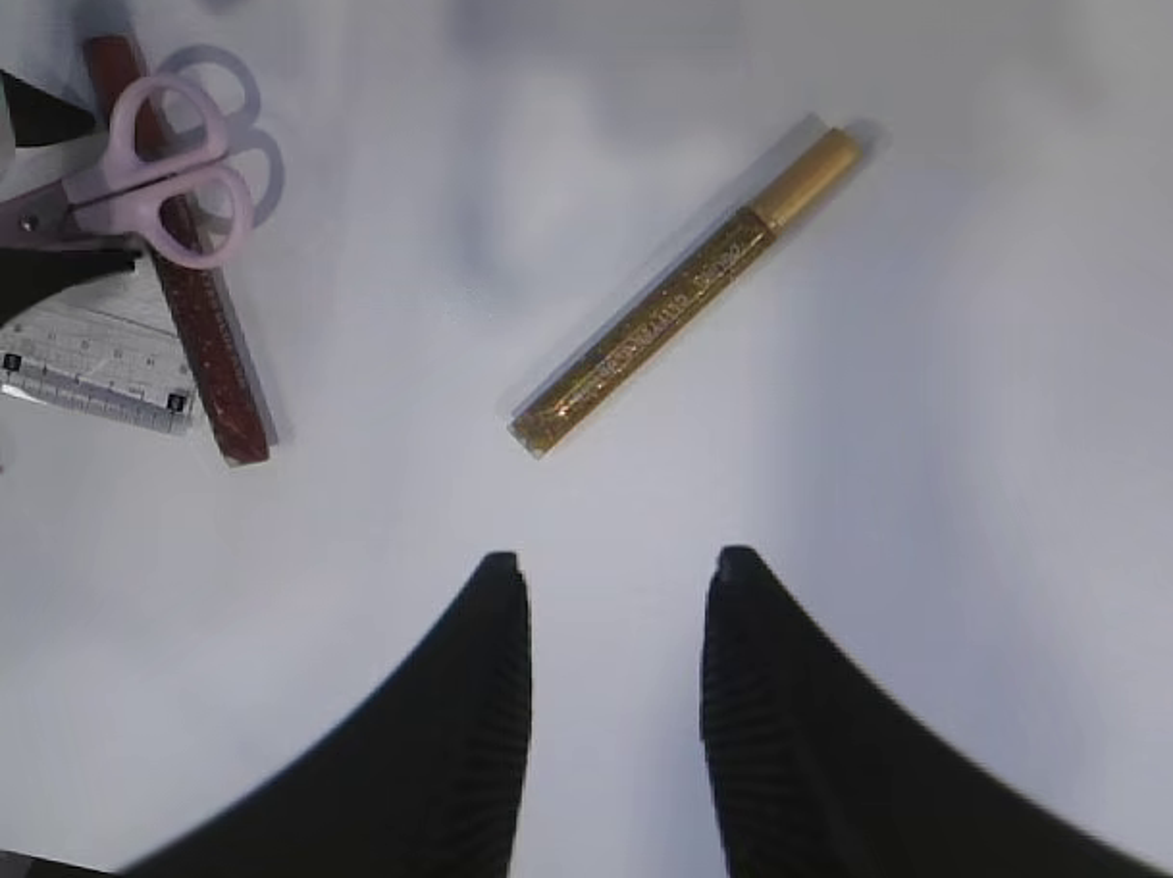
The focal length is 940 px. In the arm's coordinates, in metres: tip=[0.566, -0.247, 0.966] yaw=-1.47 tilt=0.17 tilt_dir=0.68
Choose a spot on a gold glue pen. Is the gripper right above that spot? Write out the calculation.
Gold glue pen: pixel (684, 301)
Going straight down, the gripper lands at: (651, 310)
Gap right in the picture: about 0.010 m
Gap up in the picture: about 0.003 m
Picture right, in the arm's axes = (cos(yaw), sin(yaw)) = (cos(-1.47), sin(-1.47)) = (0.101, -0.995)
Picture up, in the arm's axes = (-sin(yaw), cos(yaw)) = (0.995, 0.101)
Move = gap right * picture right + gap up * picture up = 0.010 * (0.101, -0.995) + 0.003 * (0.995, 0.101) = (0.004, -0.010) m
Target = tip + move = (0.566, -0.247) + (0.004, -0.010) = (0.570, -0.257) m
Length of the move = sqrt(0.004^2 + (-0.010)^2) = 0.011 m
Lined up (within 0.02 m)? 0.011 < 0.02, so yes
